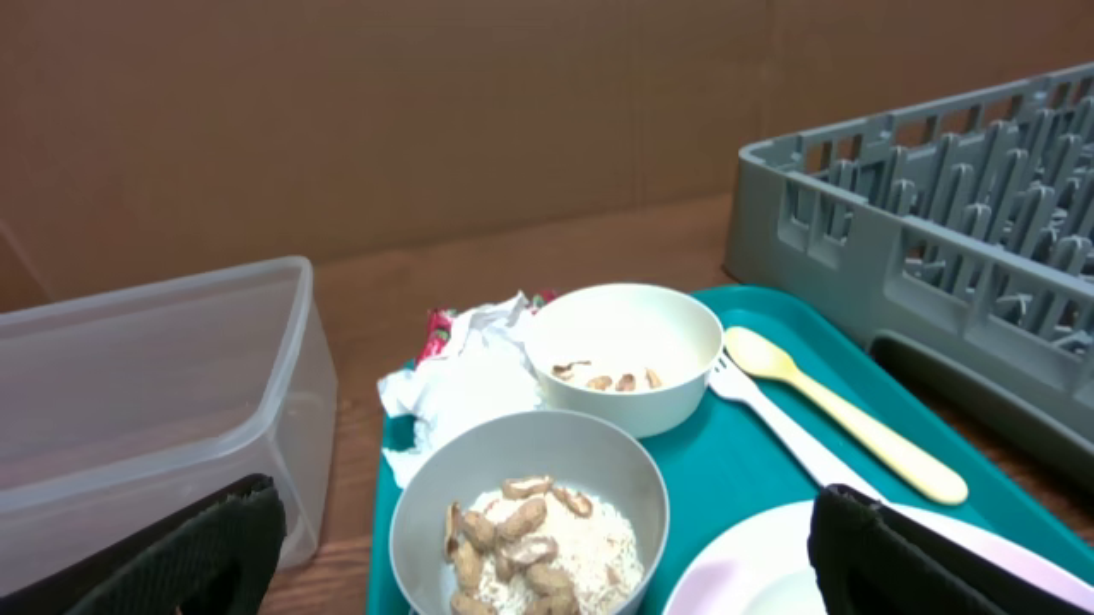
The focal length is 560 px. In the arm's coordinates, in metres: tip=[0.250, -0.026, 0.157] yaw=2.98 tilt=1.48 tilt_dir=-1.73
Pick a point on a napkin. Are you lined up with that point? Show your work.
Napkin: at (472, 385)
Where the gripper would land if lowered straight down: below the image
Offset right in the image: about -0.055 m
Offset up in the image: about 0.188 m
Image right, in the arm's axes = (cos(yaw), sin(yaw)) = (cos(2.98), sin(2.98)) = (-0.987, 0.161)
Image up, in the arm's axes = (-sin(yaw), cos(yaw)) = (-0.161, -0.987)
Move = offset right * image right + offset up * image up = -0.055 * (-0.987, 0.161) + 0.188 * (-0.161, -0.987) = (0.024, -0.194) m
Goal = tip + move = (0.250, -0.026) + (0.024, -0.194) = (0.274, -0.220) m
Length of the move = sqrt(0.024^2 + (-0.194)^2) = 0.195 m
Lined up (within 0.02 m)? 0.195 >= 0.02, so no
